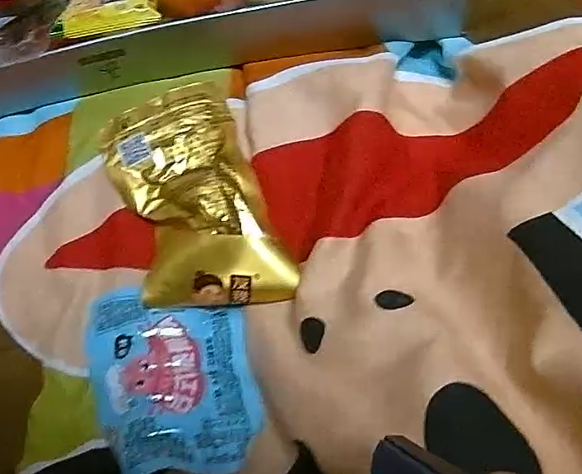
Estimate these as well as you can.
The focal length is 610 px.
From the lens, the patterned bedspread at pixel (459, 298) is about 20.5 centimetres away.
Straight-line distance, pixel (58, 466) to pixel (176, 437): 4.8 centimetres.
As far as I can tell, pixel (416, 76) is 28.4 centimetres from the camera.
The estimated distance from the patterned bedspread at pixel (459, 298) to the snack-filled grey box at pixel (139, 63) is 18.3 centimetres.
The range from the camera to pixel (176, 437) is 20.0 centimetres.
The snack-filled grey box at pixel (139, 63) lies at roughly 28.1 centimetres from the camera.
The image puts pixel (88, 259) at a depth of 25.6 centimetres.
